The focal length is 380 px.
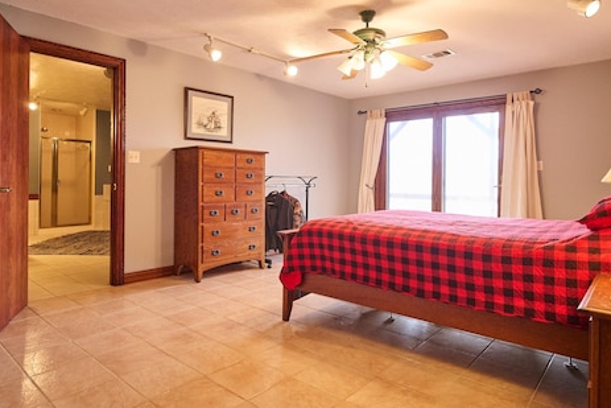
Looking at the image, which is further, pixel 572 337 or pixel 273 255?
pixel 273 255

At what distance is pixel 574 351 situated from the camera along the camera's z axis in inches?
73.6

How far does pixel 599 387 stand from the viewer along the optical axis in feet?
3.94

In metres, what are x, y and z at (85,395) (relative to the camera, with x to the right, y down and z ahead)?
(-1.03, 0.89, 1.77)

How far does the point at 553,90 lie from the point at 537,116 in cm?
33

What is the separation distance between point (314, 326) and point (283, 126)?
320 centimetres

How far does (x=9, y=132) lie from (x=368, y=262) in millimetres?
2627

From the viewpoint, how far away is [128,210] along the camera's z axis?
3.63 metres

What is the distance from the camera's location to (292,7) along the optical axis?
2.91 m

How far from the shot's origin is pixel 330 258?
8.58 feet

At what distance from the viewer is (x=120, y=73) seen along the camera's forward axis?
3.46m

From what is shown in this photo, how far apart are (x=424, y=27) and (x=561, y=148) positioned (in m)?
2.56

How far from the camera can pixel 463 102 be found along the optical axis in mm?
5392

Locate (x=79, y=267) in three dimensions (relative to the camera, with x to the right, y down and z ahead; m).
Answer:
(-2.60, 0.72, 4.27)

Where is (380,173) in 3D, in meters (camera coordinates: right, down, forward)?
(1.17, -0.51, 6.26)

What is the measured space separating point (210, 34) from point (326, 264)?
7.84 feet

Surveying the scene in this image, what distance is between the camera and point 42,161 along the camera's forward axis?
23.9 feet

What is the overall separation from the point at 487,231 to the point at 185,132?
3.05 m

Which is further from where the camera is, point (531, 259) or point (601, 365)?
point (531, 259)

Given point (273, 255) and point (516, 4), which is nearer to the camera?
point (516, 4)

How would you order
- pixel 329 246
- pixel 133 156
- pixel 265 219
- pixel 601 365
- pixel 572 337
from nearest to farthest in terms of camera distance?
pixel 601 365
pixel 572 337
pixel 329 246
pixel 133 156
pixel 265 219

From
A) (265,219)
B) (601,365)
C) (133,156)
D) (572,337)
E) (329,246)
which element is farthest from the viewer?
(265,219)

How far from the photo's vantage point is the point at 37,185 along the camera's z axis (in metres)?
6.86
